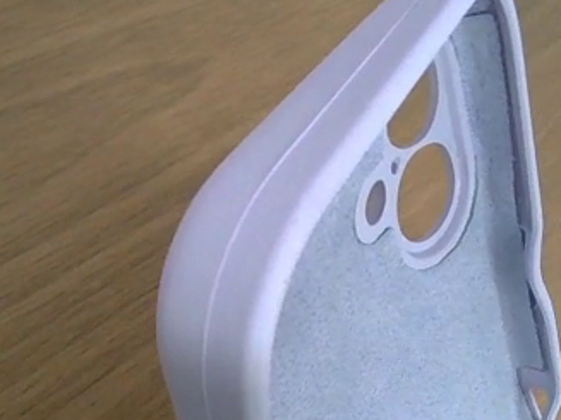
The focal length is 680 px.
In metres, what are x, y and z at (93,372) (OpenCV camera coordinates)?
(-0.034, 0.029, 0.117)

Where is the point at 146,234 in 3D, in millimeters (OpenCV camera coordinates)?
(-27, 5, 134)

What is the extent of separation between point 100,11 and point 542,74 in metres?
0.142

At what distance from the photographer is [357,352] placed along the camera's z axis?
97 millimetres

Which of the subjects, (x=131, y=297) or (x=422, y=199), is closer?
(x=131, y=297)

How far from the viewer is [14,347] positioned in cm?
11.3

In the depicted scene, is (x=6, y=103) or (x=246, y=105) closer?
(x=6, y=103)

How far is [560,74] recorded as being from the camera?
22.7cm

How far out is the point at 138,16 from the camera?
15.7 centimetres

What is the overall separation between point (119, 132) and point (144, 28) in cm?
3.0

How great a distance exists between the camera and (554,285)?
18.3 centimetres

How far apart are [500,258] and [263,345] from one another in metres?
0.071

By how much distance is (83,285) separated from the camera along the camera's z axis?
0.123m

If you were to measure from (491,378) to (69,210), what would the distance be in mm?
84

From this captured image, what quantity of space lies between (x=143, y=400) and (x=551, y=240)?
12.5cm

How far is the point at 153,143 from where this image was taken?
0.144 m

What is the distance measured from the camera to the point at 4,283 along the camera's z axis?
0.117 meters

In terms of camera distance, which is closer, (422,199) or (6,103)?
(6,103)

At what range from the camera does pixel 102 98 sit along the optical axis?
0.143m

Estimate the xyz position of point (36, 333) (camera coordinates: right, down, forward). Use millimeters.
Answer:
(-43, 22, 116)
